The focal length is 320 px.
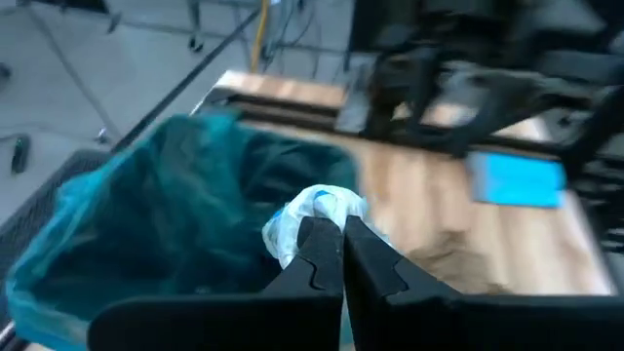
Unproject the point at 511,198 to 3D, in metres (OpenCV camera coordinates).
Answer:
(0.341, 0.034, 0.542)

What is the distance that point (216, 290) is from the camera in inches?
11.91

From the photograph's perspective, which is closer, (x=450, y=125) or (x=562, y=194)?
(x=562, y=194)

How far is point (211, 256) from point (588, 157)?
0.647 metres

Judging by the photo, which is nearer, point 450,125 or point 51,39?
point 450,125

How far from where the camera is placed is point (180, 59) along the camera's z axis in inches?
99.54

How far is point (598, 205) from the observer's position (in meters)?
0.618

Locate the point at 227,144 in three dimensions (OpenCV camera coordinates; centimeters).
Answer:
(-8.1, -3.2, 29.6)

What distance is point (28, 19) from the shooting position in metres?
2.945

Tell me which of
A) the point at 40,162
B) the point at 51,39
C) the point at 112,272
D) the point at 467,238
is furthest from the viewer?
the point at 51,39

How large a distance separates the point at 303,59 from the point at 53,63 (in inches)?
76.89

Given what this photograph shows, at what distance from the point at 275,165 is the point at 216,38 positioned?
9.602 feet

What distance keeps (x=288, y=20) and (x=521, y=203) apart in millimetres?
2655

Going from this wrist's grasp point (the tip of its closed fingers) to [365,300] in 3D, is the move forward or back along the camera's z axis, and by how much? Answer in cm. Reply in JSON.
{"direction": "back", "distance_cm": 3.7}

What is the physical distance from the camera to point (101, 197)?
0.779 feet

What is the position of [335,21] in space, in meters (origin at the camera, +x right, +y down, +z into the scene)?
(0.197, -1.432, 2.871)

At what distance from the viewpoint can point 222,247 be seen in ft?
0.995

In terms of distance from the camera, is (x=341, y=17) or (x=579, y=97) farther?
(x=341, y=17)

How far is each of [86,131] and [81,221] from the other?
2.108m

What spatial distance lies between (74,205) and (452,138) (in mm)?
584

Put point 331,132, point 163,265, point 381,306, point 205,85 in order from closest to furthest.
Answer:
point 381,306 → point 163,265 → point 331,132 → point 205,85

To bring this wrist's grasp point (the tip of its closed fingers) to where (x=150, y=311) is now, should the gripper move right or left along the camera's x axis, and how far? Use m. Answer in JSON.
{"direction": "left", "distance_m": 0.028}

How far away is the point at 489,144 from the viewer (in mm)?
615

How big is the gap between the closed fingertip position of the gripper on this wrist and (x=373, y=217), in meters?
0.418

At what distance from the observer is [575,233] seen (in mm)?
506

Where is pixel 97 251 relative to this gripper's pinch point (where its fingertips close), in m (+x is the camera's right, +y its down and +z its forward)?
(-0.171, 0.035, 0.123)

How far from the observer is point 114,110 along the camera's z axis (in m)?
2.052
